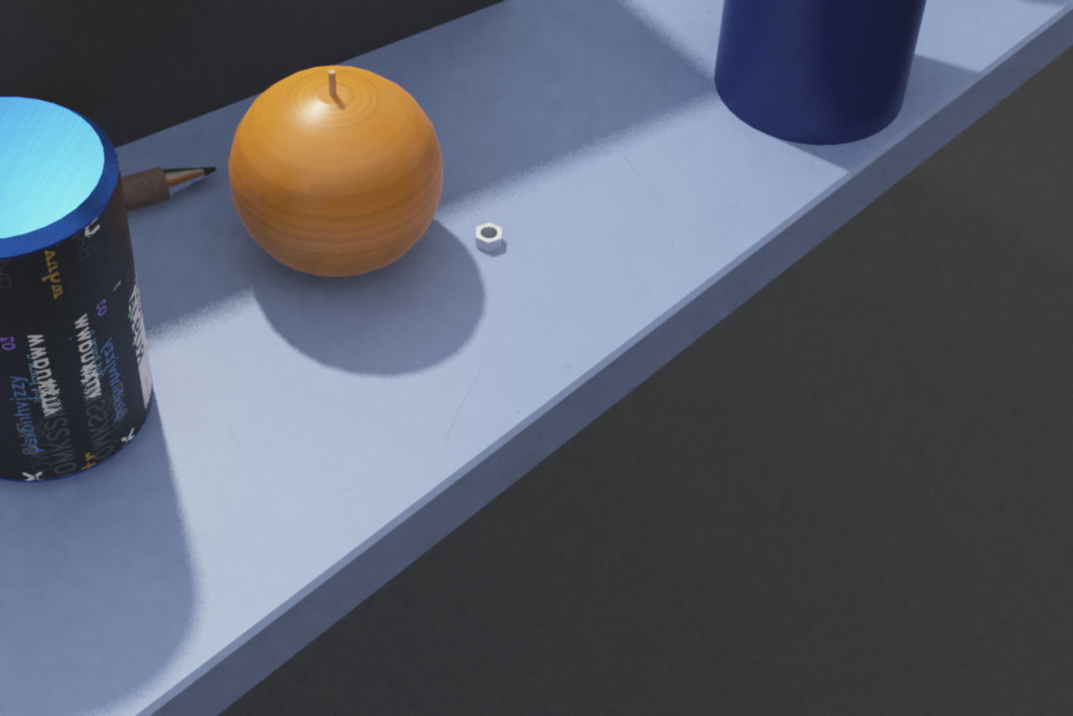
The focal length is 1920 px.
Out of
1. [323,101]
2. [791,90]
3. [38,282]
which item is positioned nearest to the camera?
[38,282]

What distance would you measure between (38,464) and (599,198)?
244 mm

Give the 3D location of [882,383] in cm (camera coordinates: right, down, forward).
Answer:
(28.2, 2.1, 156.4)

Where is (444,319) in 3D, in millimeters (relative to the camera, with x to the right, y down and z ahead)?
(-34, -14, 701)

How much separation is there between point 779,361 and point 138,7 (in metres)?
0.932

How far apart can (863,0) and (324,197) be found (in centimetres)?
22.2

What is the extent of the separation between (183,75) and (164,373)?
14.1 centimetres

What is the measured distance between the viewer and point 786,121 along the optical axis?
0.772 meters

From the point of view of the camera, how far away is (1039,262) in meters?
1.670

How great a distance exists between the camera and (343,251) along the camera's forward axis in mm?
677

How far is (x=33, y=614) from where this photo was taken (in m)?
0.604

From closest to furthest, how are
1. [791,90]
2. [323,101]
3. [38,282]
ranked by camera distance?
[38,282] → [323,101] → [791,90]

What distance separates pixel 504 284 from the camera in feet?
2.346

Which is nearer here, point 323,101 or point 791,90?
point 323,101

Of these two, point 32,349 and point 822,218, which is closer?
point 32,349

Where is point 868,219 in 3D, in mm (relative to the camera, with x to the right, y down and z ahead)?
(294, -123, 1700)

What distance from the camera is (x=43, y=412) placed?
613mm

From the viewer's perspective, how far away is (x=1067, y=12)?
85.1cm

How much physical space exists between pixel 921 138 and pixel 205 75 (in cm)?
29.5

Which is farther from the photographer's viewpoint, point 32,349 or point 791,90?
point 791,90

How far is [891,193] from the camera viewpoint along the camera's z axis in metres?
1.726

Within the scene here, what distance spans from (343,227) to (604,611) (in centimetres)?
77.1

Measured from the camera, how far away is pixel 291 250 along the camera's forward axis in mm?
680
